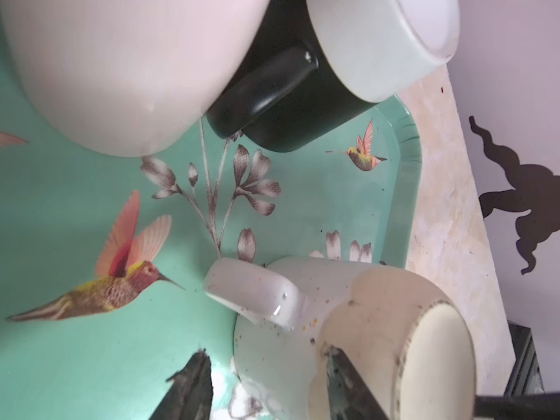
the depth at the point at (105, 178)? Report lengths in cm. It's roughly 13.0 cm from the lens.
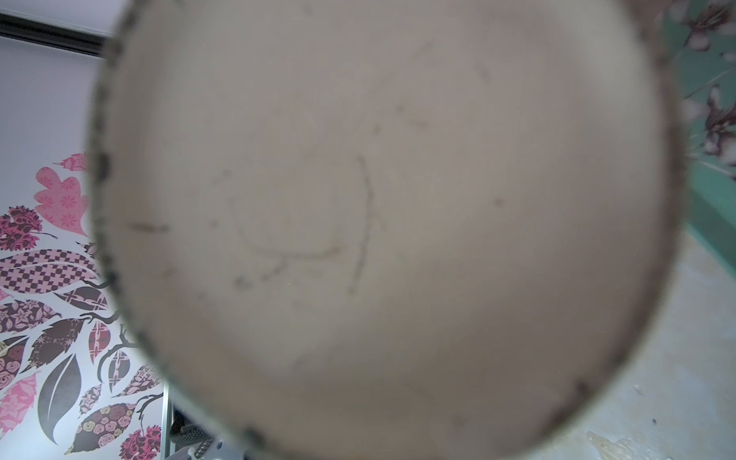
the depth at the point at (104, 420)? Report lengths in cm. It's roughly 57.3 cm from the lens.
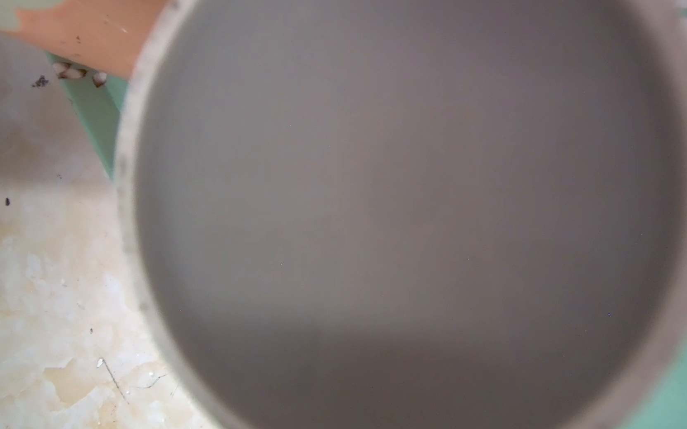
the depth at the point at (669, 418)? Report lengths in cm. It's roughly 13.6 cm from the lens.
